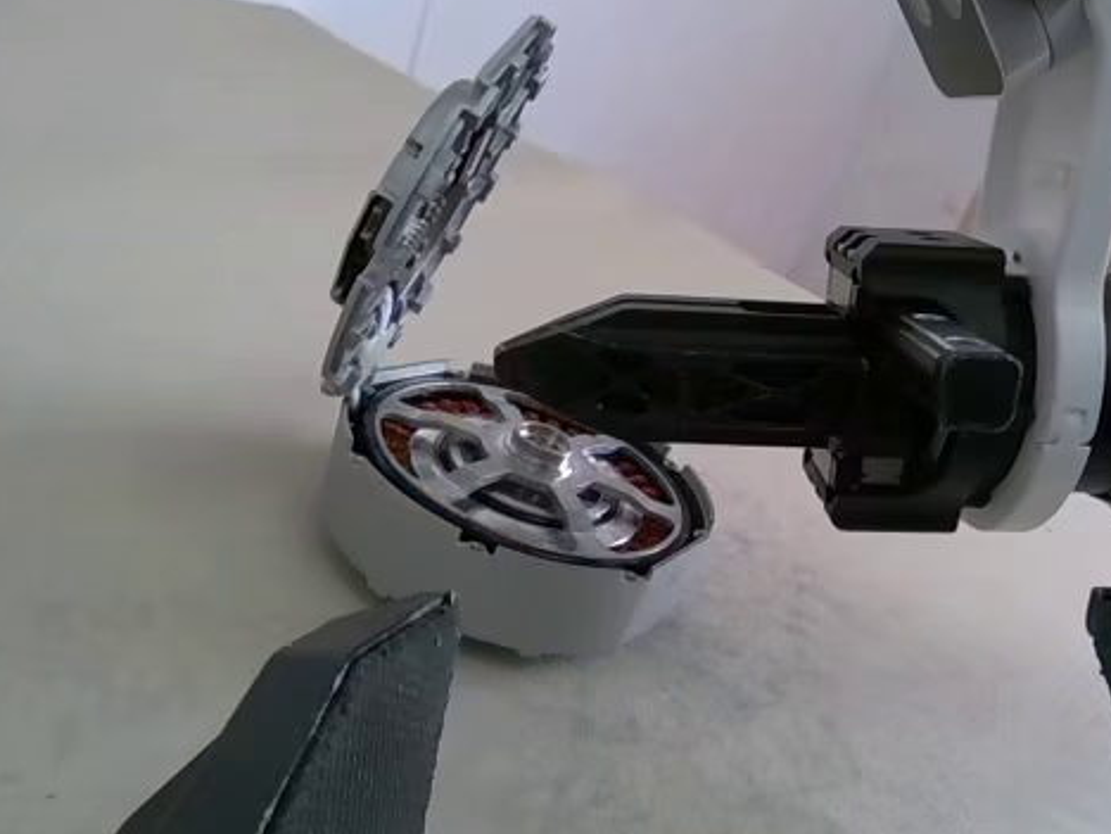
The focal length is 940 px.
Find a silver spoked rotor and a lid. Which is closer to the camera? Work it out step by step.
Silver spoked rotor: at (525, 478), depth ≈ 22.2 cm
Lid: at (373, 276), depth ≈ 18.6 cm
Depths: 18.6 < 22.2
Closer to the camera: lid
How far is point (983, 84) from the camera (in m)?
0.174
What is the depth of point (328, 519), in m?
0.215
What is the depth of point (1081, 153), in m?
0.165
